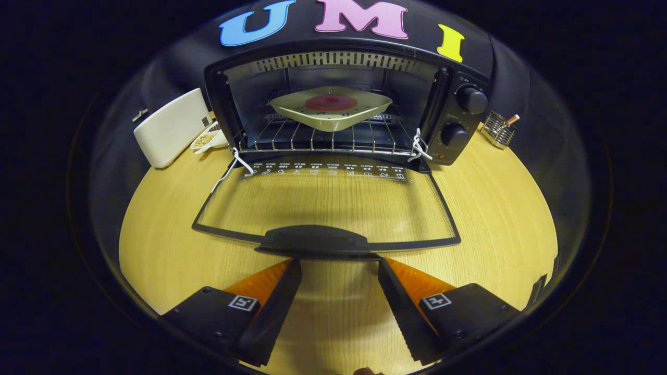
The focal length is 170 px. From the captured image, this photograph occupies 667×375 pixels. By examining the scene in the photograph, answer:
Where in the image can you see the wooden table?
(500,219)

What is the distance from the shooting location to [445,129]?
0.163 metres

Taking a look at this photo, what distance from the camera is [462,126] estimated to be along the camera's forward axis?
15.8 centimetres

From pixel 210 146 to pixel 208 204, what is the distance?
163mm

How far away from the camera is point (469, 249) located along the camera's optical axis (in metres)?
0.151

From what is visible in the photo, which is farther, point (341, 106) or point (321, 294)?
point (341, 106)

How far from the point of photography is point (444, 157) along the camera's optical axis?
20.7 centimetres

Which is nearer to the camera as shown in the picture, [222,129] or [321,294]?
[321,294]

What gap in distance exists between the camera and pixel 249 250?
15.6cm

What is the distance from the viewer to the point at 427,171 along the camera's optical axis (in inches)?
9.14

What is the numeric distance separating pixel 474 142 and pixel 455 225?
13.37 inches

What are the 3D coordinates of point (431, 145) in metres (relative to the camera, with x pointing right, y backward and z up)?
(0.118, -0.188, 0.072)

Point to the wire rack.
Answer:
(292, 138)

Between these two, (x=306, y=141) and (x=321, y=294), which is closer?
(x=321, y=294)

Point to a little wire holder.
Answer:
[497, 130]

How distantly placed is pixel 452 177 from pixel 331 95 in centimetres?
24.8

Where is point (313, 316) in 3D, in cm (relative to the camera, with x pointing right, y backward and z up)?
(-2.3, -11.4, -12.6)

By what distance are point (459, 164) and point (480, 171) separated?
58 mm

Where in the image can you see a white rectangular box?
(172,127)

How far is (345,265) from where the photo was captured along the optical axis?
0.150 meters

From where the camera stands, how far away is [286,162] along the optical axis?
9.63 inches

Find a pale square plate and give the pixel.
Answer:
(333, 117)

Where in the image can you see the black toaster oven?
(458,112)
